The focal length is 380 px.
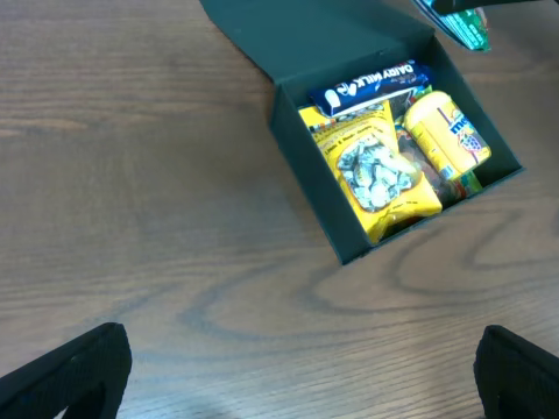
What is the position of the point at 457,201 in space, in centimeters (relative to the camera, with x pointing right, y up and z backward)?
(19.9, 0.9, -41.2)

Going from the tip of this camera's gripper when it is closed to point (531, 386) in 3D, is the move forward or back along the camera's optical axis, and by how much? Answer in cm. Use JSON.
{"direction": "back", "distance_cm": 2.4}

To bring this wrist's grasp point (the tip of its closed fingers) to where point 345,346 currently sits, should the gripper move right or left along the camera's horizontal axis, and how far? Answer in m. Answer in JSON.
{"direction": "right", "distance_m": 0.062}

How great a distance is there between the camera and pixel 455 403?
370mm

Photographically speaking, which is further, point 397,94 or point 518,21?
point 518,21

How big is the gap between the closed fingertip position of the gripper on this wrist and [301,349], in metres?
0.291

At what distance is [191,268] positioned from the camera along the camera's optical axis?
376mm

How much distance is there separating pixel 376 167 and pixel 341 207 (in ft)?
0.184

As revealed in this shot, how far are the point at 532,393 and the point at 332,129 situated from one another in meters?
0.342

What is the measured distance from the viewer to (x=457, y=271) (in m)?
0.412

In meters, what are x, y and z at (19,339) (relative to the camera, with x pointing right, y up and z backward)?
(-0.227, -0.114, -0.340)

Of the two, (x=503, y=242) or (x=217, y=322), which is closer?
(x=217, y=322)

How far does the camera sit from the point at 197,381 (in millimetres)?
347

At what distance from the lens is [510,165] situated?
0.378m

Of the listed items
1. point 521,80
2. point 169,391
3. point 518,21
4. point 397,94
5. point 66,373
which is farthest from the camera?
point 518,21

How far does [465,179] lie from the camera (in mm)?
403

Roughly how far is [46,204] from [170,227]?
0.393 ft

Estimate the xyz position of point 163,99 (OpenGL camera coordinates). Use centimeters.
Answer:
(-12.8, 12.2, -42.6)

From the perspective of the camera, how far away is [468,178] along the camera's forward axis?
404mm

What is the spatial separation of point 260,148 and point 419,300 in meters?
0.240

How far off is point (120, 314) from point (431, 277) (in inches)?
12.50

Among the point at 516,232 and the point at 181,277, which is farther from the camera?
the point at 516,232

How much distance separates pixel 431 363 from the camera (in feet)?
1.242

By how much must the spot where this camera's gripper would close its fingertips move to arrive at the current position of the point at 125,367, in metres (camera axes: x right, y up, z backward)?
(-0.043, -0.006, -0.002)

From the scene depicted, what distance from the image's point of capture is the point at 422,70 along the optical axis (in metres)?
0.425

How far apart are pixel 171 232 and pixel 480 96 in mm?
429

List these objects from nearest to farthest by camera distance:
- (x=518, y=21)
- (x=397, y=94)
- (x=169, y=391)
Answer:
(x=169, y=391) < (x=397, y=94) < (x=518, y=21)
